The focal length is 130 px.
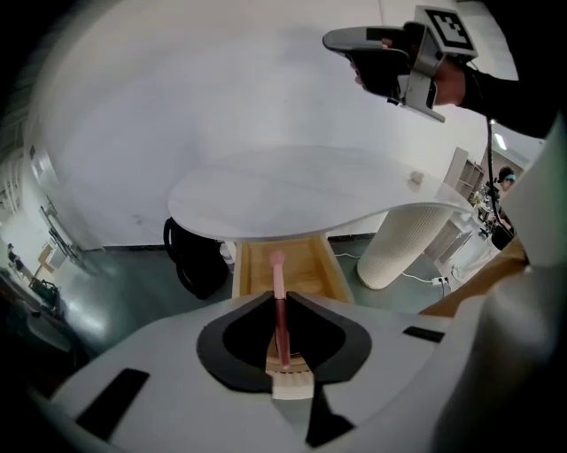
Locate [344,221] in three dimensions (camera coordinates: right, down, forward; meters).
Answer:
(0.091, -0.008, 0.180)

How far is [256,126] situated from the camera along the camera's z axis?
20.91 inches

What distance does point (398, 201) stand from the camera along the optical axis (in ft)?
0.747

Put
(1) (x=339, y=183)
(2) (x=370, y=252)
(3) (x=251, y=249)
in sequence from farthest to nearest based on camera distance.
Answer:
(2) (x=370, y=252) > (3) (x=251, y=249) > (1) (x=339, y=183)

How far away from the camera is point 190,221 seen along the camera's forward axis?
185 mm

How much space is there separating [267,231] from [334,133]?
0.696 m

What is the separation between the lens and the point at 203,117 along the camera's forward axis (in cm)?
46.6

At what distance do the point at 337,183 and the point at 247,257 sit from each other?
302 millimetres

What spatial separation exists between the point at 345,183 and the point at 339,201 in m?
0.088

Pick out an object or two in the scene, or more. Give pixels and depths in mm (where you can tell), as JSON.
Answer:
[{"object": "dark bag", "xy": [195, 261], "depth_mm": 747}, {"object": "open wooden drawer", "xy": [306, 265], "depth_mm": 370}, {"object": "thin pink stick", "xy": [279, 304]}, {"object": "white ribbed pedestal", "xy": [413, 243]}]

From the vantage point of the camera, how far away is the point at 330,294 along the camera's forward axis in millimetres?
273

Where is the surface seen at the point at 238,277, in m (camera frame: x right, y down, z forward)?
(-0.090, 0.108, 0.270)

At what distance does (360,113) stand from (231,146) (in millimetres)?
676

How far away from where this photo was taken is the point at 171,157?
559mm

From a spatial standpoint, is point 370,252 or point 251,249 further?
point 370,252

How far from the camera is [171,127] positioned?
0.460 m

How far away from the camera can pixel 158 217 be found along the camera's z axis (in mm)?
797

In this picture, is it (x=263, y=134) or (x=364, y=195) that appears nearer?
(x=364, y=195)
